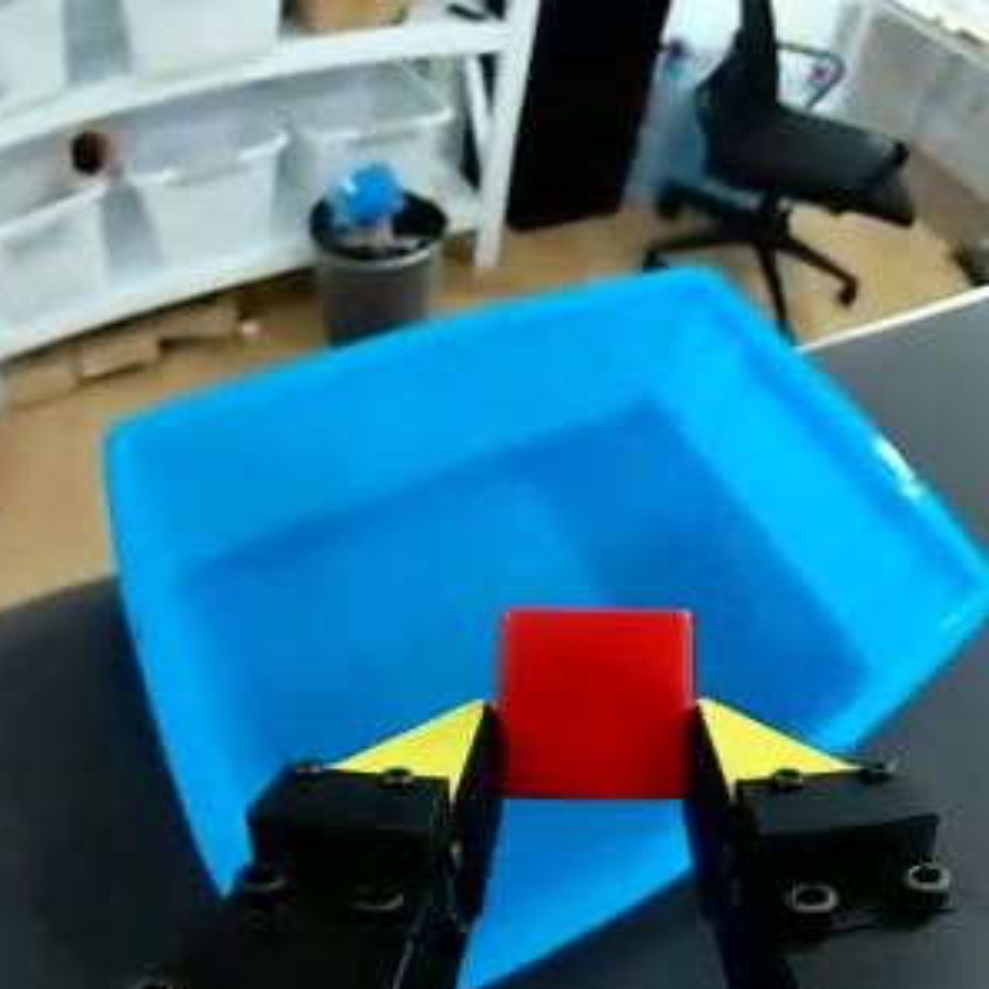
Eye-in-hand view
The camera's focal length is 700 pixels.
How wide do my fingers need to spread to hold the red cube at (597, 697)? Around 1.3 inches
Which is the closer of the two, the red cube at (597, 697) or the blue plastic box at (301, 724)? The red cube
